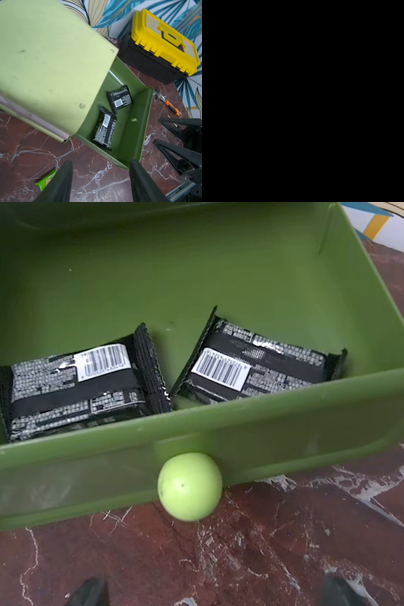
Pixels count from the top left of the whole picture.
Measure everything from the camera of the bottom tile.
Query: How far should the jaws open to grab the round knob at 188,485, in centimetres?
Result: Roughly 2.3 cm
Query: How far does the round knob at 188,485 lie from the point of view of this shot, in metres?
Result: Roughly 0.124 m
